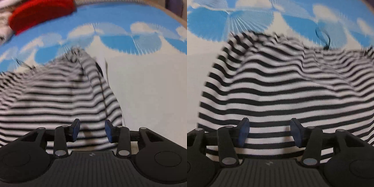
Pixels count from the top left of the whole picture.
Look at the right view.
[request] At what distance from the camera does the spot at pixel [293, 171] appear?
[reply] The camera sees the spot at pixel [293, 171] at a depth of 5.5 centimeters.
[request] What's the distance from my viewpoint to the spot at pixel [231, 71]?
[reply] In camera coordinates, the spot at pixel [231, 71] has a depth of 20.8 centimeters.
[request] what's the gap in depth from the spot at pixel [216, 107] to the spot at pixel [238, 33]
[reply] From the viewpoint, the spot at pixel [238, 33] is farther than the spot at pixel [216, 107] by approximately 8.3 centimeters.
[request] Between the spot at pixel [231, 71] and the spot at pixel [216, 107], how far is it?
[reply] The real-world distance between the spot at pixel [216, 107] and the spot at pixel [231, 71] is approximately 6.5 centimeters.
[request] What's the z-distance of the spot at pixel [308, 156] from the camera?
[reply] The image puts the spot at pixel [308, 156] at a depth of 6.6 centimeters.
